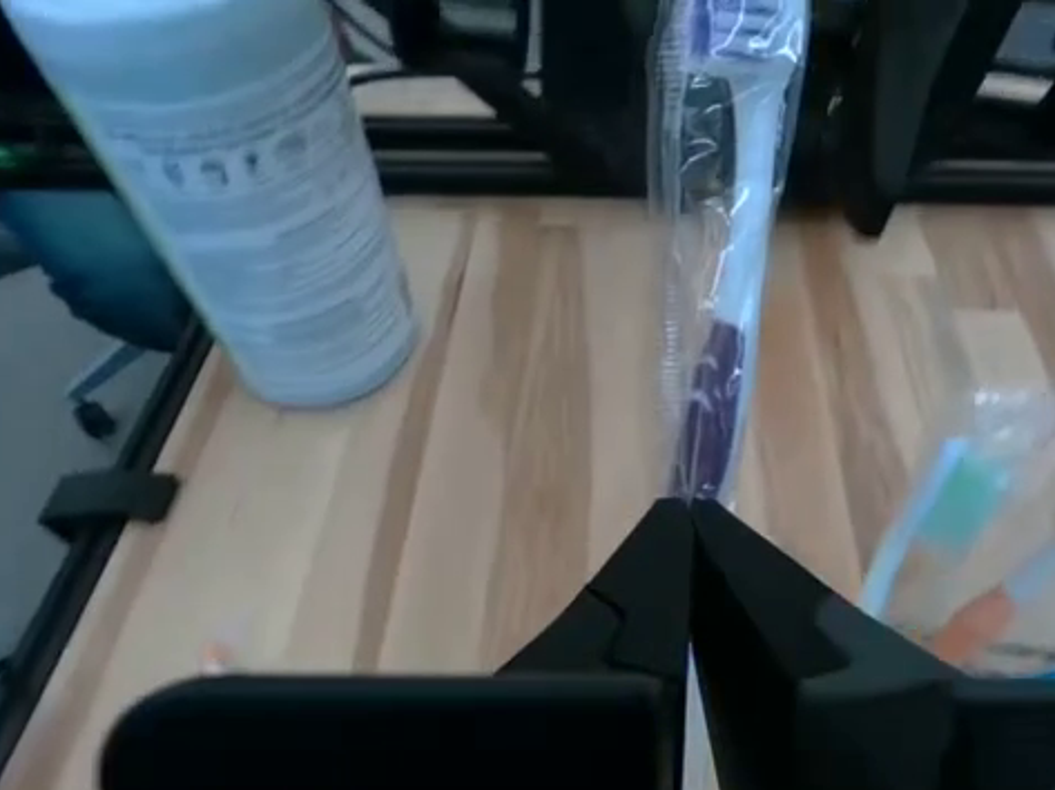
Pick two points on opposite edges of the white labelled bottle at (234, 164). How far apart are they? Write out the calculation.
Actual size: about 10.5 cm
Endpoints: (142, 224), (349, 92)
Size in pixels = sqrt((349 - 142)^2 + (224 - 92)^2) = 246 px
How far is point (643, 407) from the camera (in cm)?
40.7
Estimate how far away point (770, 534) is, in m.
0.360
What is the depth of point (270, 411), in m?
0.405
